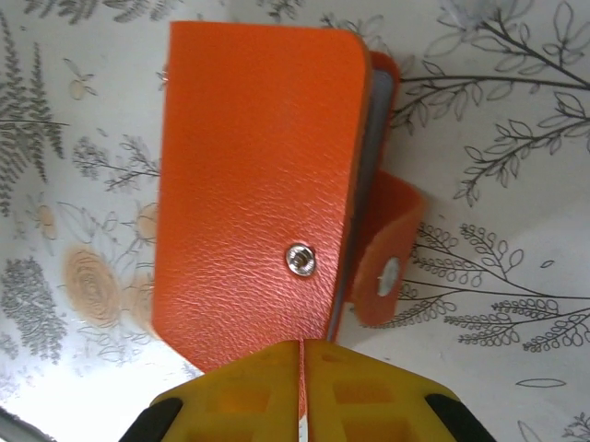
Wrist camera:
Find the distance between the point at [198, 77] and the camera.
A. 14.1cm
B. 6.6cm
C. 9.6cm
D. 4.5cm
C.
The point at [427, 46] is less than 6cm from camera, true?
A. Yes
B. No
B.
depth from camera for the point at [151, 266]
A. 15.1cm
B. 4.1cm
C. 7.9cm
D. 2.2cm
A.
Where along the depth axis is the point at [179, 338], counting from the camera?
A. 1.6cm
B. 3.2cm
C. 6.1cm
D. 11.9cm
D.
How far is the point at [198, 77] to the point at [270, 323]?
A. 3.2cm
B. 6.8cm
B.
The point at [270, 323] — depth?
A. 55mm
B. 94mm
B.
